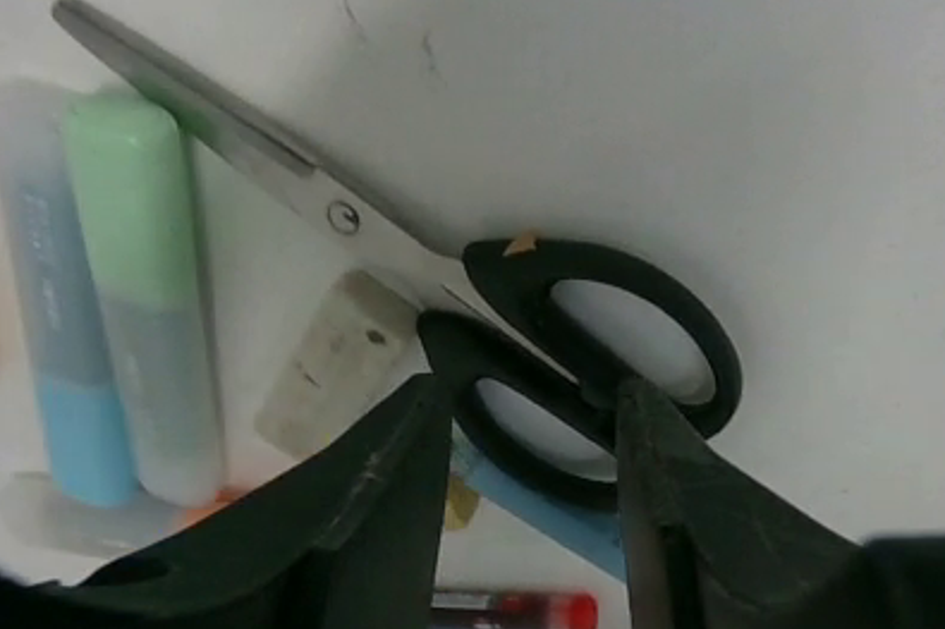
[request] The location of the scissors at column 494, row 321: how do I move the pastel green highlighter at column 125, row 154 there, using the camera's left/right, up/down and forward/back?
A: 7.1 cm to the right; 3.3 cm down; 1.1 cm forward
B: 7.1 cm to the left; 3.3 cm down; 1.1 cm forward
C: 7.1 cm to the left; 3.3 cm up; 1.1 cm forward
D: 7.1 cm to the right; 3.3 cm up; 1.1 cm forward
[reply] A
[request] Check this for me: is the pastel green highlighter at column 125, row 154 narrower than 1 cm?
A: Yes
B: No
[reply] B
